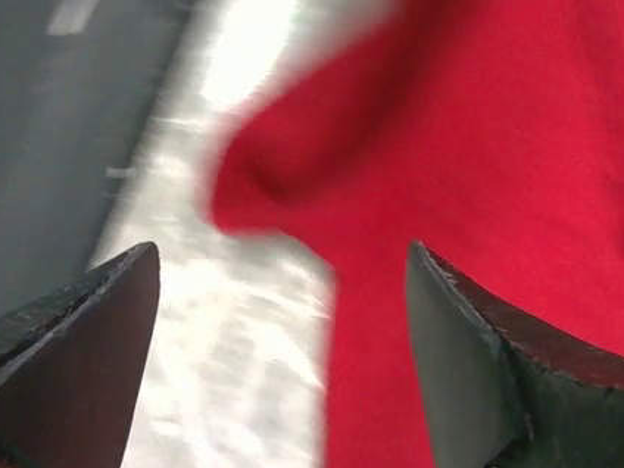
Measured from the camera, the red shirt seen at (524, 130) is 322 mm away.
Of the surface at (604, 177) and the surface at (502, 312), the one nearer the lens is the surface at (502, 312).
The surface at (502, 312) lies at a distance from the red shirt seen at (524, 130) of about 249 mm.
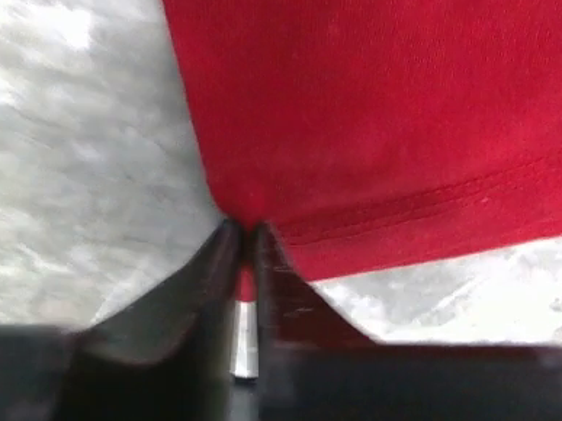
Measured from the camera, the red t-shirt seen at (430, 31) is 117 mm away.
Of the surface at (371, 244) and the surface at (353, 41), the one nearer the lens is the surface at (353, 41).
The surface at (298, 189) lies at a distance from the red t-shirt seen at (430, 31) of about 50 mm.
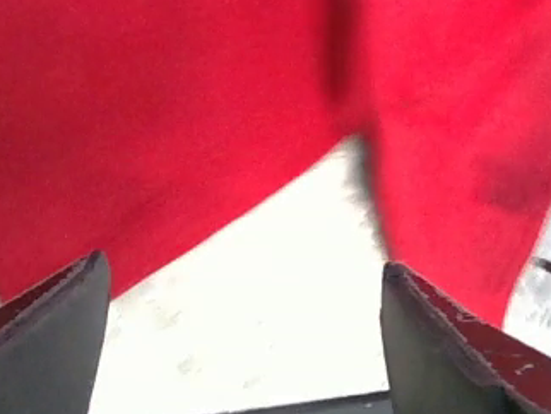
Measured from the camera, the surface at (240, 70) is 255 mm away.
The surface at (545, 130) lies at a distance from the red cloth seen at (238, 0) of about 263 mm.
